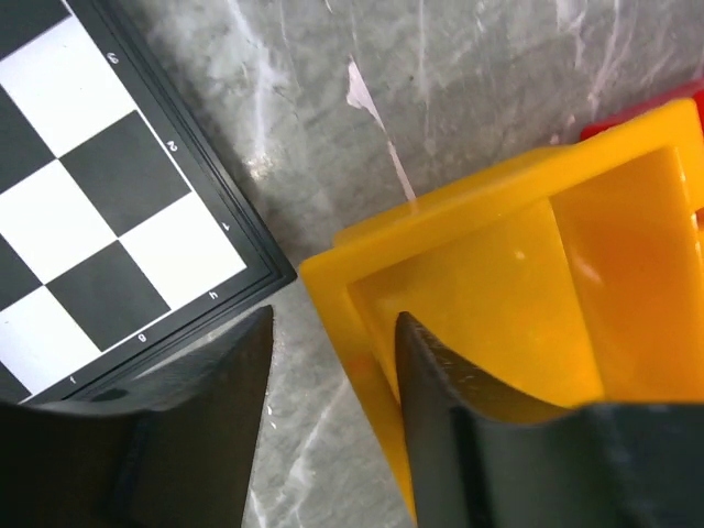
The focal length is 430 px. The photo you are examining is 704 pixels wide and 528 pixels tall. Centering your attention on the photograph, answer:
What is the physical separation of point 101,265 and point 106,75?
0.234ft

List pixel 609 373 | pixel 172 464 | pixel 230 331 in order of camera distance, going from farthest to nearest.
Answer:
pixel 609 373 > pixel 230 331 > pixel 172 464

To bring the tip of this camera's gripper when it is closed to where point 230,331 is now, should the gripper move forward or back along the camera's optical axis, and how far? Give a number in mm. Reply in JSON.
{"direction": "back", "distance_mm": 31}

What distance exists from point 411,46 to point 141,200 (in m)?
0.126

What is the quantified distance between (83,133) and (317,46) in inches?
3.80

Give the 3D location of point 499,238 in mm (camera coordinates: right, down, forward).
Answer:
(68, -13, 197)

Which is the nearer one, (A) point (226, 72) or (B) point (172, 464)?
(B) point (172, 464)

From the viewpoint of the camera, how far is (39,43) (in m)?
0.149

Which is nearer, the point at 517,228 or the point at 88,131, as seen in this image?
the point at 88,131

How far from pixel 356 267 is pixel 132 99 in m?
0.106

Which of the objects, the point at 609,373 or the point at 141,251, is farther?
the point at 609,373

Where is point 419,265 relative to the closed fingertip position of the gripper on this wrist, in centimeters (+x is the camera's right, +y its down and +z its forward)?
(3.8, -1.8, 4.9)

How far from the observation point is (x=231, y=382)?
3.83 inches

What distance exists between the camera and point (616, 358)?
196 mm

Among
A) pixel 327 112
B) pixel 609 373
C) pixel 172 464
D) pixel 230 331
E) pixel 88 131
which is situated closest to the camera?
pixel 172 464

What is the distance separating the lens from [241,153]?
18.4 centimetres

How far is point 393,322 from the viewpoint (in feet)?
0.669

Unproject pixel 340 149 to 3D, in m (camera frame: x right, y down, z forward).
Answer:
(-0.004, -0.051, 0.187)

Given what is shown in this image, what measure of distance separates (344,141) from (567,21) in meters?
0.108

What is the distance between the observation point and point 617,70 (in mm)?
189

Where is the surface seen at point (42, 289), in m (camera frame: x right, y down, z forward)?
(-0.123, 0.009, 0.170)

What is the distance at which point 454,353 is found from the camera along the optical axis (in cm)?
10.2

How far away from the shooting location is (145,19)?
0.551 ft

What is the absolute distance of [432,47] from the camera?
180mm

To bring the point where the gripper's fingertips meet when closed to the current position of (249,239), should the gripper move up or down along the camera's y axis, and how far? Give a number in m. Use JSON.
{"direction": "up", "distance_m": 0.029}

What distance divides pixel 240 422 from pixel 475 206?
0.086 meters

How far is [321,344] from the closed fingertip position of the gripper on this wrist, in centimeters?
6.3
